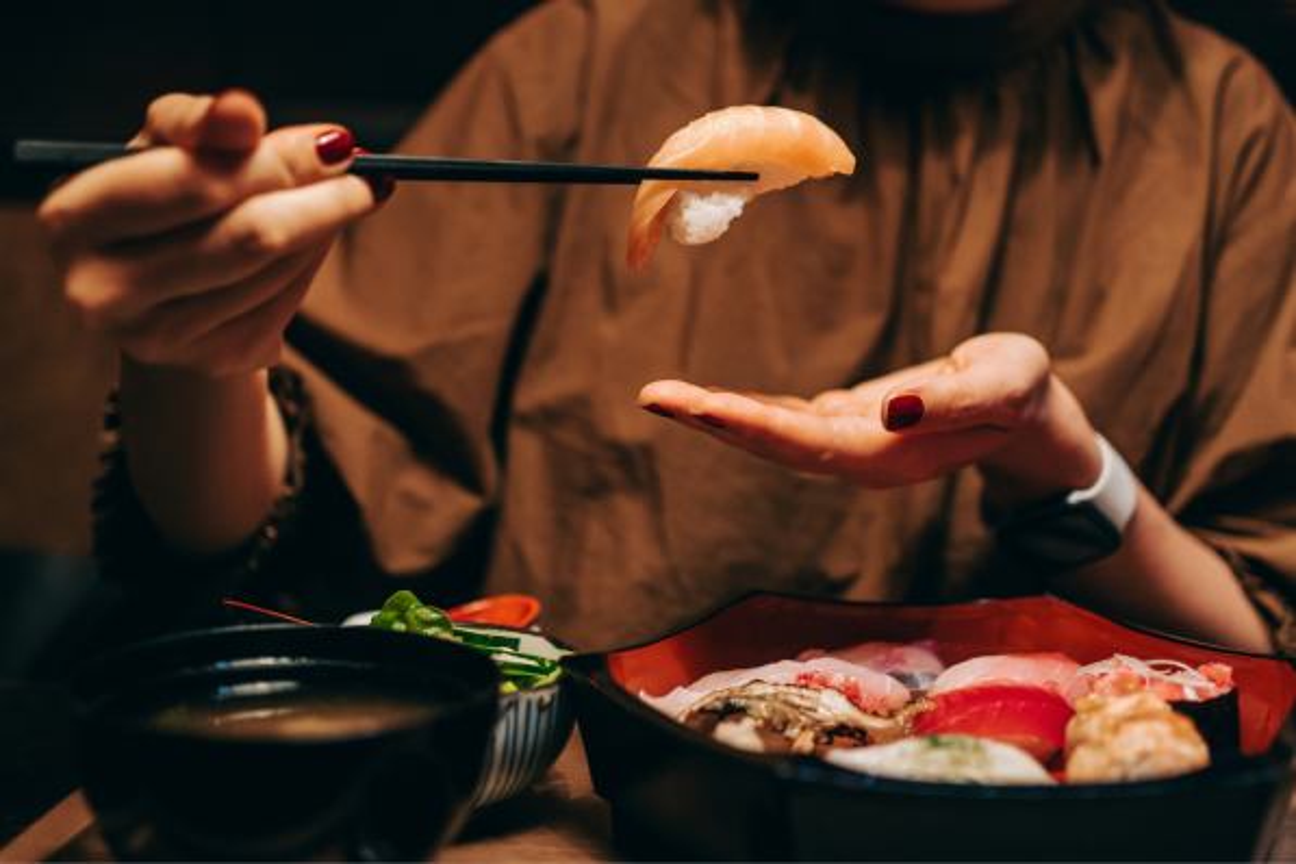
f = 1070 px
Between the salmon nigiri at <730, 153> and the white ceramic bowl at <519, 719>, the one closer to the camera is the white ceramic bowl.
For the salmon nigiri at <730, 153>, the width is 3.1 centimeters.
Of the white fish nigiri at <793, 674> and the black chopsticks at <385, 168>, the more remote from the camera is the white fish nigiri.
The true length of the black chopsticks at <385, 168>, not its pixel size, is 18.4 centimeters.
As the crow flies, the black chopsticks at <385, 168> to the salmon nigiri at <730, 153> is 12.2 centimeters.
